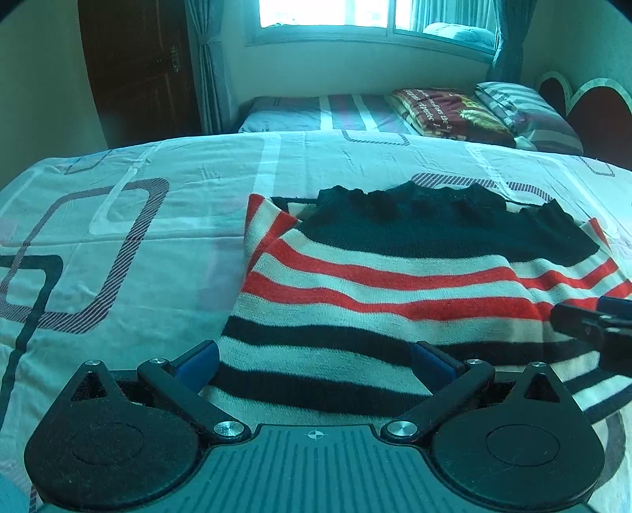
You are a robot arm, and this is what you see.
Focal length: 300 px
- point x=455, y=160 / the bed at x=119, y=237 distance: 48.4 centimeters
- point x=475, y=311 / point x=136, y=97 distance: 229.9 centimeters
- point x=487, y=204 / point x=331, y=248 distance: 21.9 centimeters
- point x=318, y=315 / point x=156, y=190 distance: 31.6 centimeters
- farther object (point x=136, y=97 | the bed at x=119, y=237): Point x=136, y=97
